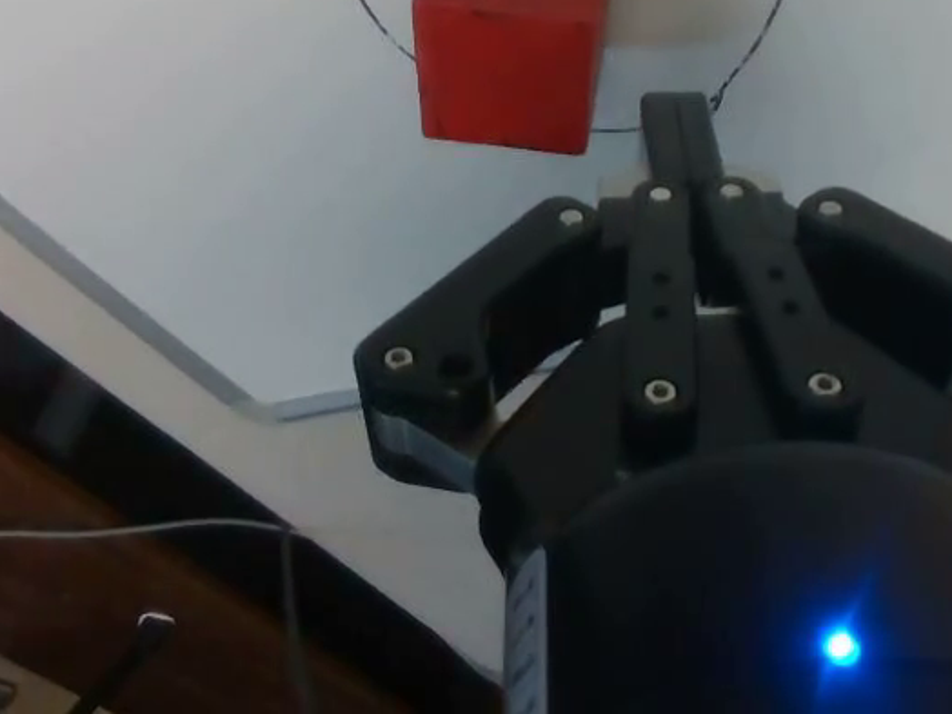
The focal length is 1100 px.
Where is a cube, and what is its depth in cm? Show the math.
Pixel: (509, 17)
Endpoints: (410, 10), (603, 34)
Size in pixels = sqrt((603 - 410)^2 + (34 - 10)^2) = 194 px
Actual size ≈ 4.9 cm
Distance = focal length * actual size / size in pixels = 1100 * 4.9 / 194 = 27.8 cm
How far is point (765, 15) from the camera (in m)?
0.333
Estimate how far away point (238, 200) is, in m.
0.441
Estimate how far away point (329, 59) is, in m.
0.371
